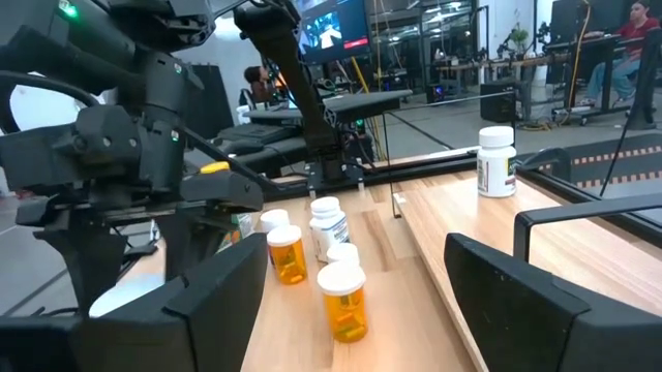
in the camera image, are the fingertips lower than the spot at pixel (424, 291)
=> no
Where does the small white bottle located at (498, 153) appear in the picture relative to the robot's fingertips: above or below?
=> above
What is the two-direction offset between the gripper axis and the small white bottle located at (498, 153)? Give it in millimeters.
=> 218 to the right, 59 down
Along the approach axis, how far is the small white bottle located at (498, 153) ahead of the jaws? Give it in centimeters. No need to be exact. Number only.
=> 35
